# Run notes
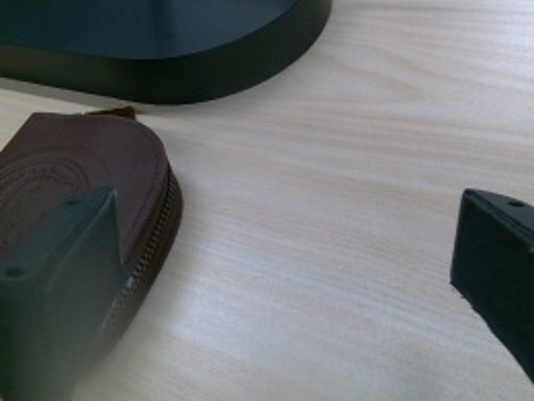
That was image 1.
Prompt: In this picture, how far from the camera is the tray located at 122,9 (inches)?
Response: Approximately 10.5 inches.

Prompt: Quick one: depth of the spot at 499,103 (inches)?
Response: Somewhere near 7.4 inches.

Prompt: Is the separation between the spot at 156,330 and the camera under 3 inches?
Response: No

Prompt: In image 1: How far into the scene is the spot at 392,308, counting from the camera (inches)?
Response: Roughly 5.9 inches from the viewpoint.

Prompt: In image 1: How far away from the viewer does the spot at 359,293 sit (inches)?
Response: The camera is 6.1 inches from the spot at 359,293.

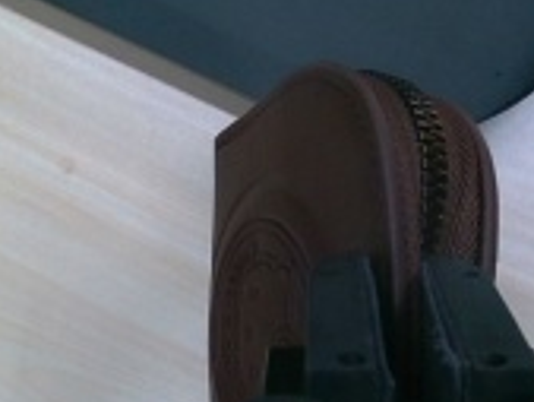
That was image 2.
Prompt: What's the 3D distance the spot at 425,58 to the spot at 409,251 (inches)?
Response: About 6.0 inches, straight-line.

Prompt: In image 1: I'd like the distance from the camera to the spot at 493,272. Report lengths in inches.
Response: Approximately 3.4 inches.

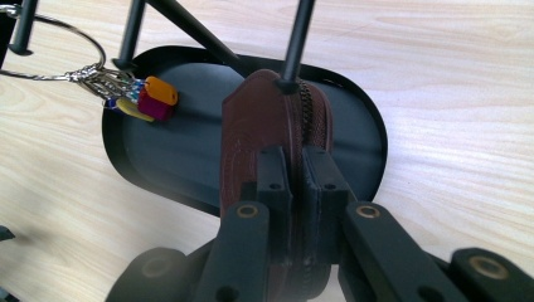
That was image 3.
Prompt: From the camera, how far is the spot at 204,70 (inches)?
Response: The depth is 11.9 inches.

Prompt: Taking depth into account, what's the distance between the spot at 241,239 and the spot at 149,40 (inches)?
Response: Somewhere around 13.4 inches.

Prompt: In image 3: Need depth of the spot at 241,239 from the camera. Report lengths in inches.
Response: Estimated at 2.4 inches.

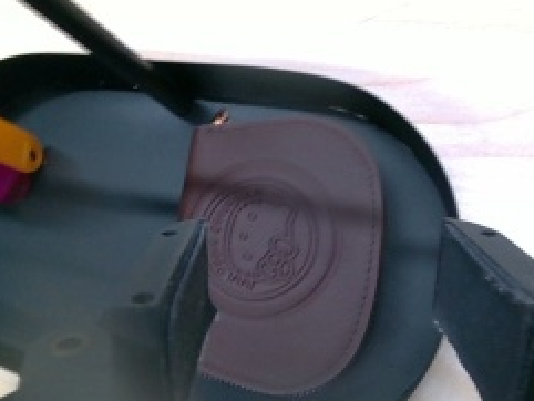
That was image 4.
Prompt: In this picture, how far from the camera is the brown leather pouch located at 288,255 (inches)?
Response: Approximately 7.5 inches.

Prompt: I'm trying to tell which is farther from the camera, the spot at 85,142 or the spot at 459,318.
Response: The spot at 85,142 is further away.

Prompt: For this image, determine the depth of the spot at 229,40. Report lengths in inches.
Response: It's about 10.1 inches away.

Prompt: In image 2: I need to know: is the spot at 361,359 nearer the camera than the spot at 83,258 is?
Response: Yes

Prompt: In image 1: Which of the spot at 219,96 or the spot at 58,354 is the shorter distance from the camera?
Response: The spot at 58,354 is the nearer one.

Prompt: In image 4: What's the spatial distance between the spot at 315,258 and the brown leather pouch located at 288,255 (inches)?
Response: The distance is about 0.4 inches.

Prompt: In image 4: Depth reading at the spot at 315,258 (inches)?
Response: The camera is 7.4 inches from the spot at 315,258.

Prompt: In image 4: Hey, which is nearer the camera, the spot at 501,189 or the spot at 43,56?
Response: The spot at 501,189 is in front.

